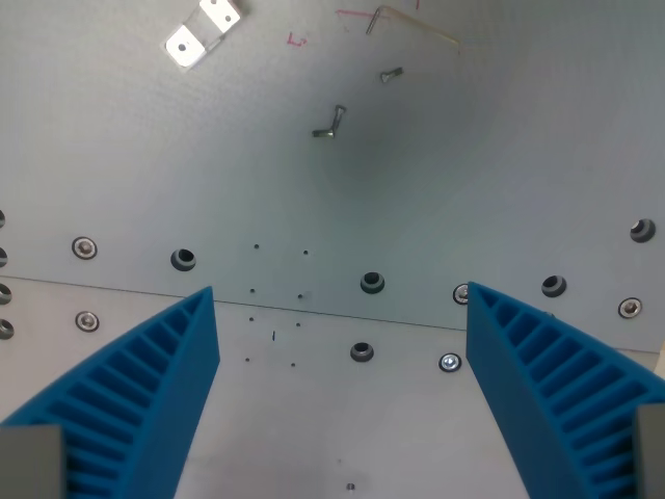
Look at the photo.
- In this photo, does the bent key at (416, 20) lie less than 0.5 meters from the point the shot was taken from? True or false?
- True
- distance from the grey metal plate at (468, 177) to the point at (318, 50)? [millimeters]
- Approximately 131 millimeters
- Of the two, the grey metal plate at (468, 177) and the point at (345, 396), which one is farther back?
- The point at (345, 396)
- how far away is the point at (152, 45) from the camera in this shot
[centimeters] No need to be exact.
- Approximately 40 centimeters
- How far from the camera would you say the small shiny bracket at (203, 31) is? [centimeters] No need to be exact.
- Approximately 38 centimeters
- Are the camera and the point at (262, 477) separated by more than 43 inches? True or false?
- False
